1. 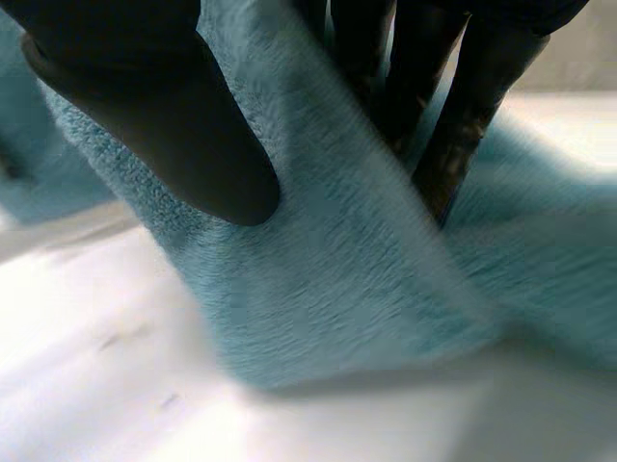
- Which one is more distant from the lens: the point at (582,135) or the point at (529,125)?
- The point at (529,125).
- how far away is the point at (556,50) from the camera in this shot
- 22.0 inches.
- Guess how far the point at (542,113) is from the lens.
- 20.5 inches.
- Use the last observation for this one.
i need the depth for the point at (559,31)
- 21.6 inches.
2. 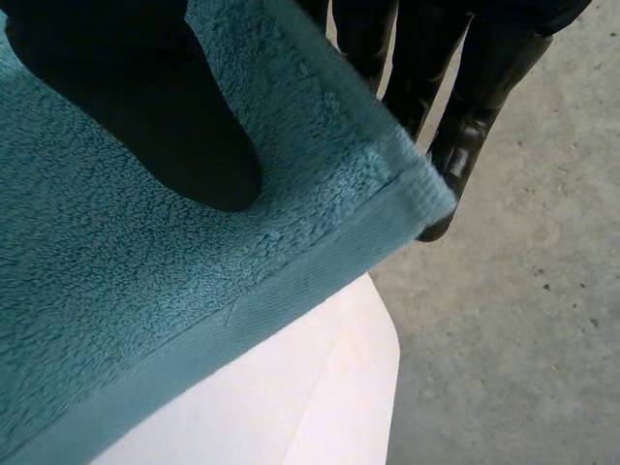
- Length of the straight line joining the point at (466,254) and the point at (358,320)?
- 7.1 inches.
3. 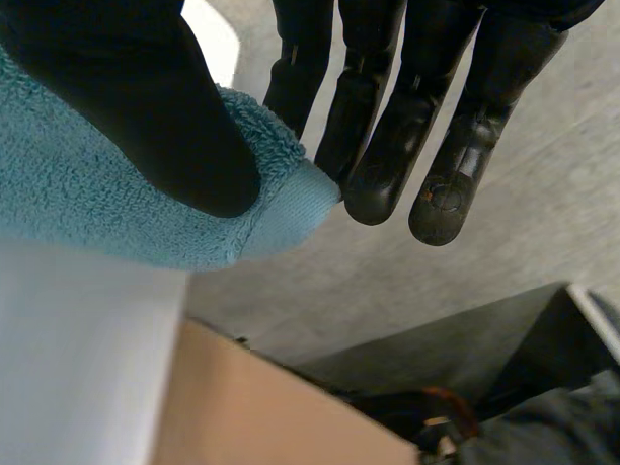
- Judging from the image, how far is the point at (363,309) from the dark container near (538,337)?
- 19.8 inches.
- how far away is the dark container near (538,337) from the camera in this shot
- 42.7 inches.
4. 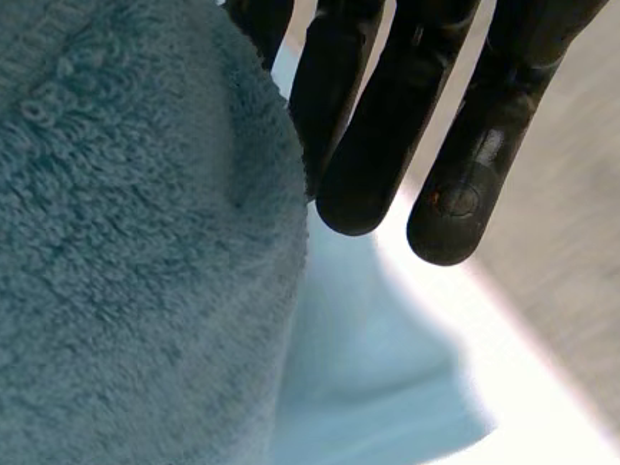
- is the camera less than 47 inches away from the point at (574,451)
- Yes.
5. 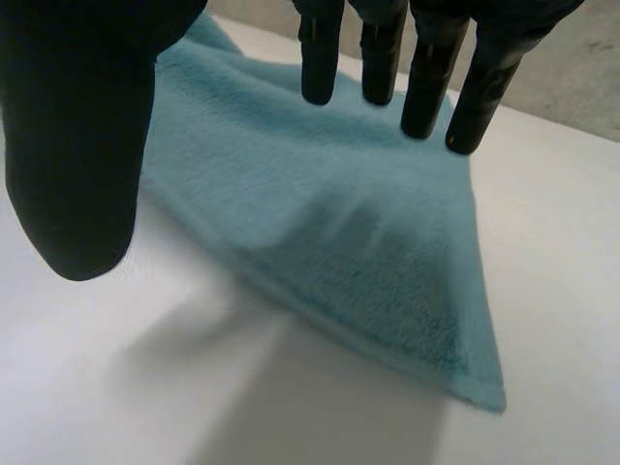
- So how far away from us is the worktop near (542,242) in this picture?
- 14.4 inches.
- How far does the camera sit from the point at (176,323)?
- 10.0 inches.
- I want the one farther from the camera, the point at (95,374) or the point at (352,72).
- The point at (352,72).
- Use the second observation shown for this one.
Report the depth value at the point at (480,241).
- 19.9 inches.
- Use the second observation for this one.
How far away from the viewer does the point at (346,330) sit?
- 16.6 inches.
